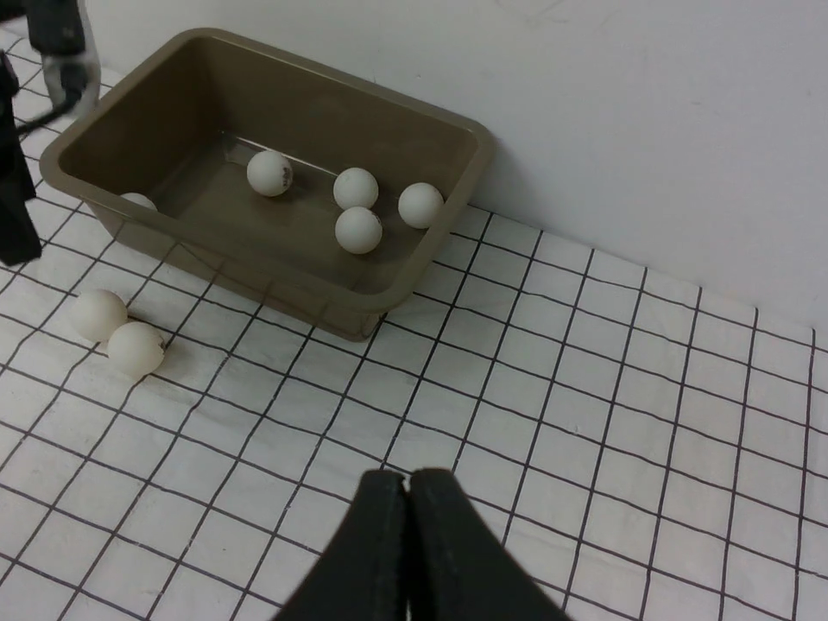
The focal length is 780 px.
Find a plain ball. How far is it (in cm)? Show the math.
Location: (354, 184)
Endpoints: (333, 188), (378, 188)
Size in pixels = 378 - 333 = 45 px
Real size ≈ 4.0 cm
Distance from the camera = focal length × real size / size in pixels = 780 × 4.0 / 45 = 69.3 cm
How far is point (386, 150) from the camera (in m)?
0.707
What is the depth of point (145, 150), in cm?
69.4
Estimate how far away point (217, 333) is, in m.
0.628
